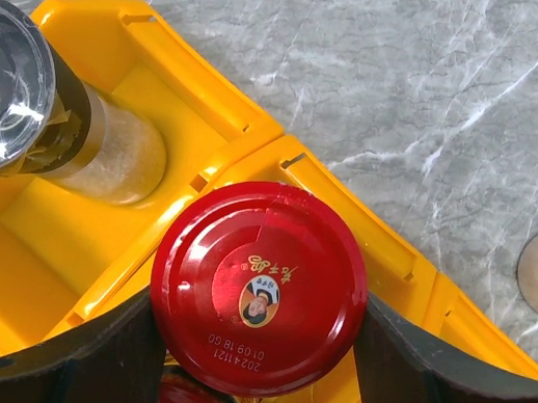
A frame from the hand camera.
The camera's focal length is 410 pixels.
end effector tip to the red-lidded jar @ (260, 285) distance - 20 millimetres
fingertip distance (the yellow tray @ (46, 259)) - 192 millimetres
